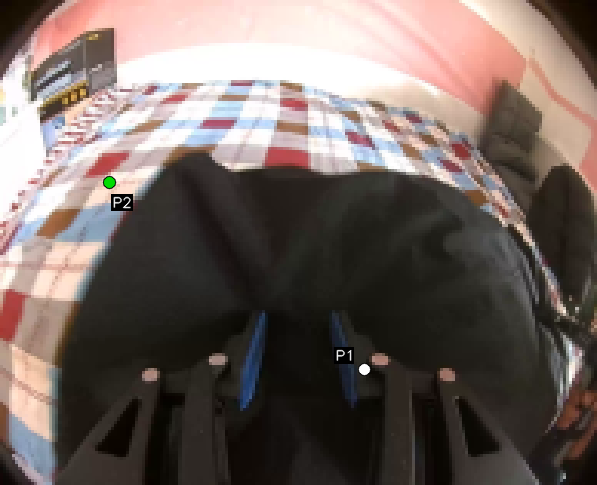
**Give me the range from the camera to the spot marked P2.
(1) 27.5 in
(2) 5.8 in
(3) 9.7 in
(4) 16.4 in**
3

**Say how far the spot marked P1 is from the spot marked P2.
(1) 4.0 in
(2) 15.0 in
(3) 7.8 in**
2

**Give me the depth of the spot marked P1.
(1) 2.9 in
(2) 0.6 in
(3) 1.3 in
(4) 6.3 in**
1

